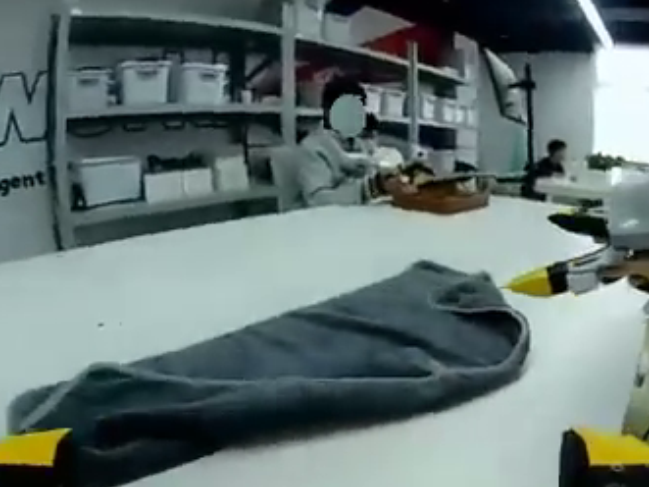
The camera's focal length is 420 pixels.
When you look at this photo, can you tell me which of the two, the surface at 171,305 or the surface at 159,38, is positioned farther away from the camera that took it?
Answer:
surface at 159,38
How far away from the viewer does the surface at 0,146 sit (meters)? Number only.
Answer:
1.9
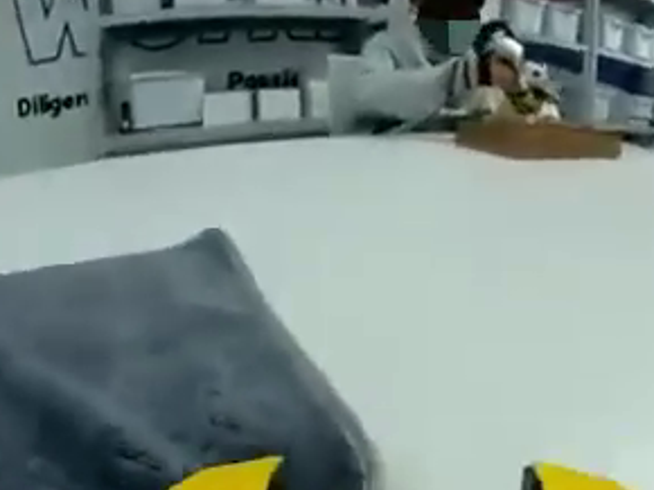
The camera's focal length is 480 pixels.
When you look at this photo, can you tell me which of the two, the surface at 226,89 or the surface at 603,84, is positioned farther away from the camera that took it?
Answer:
surface at 603,84
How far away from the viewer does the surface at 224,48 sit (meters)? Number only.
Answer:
2.6
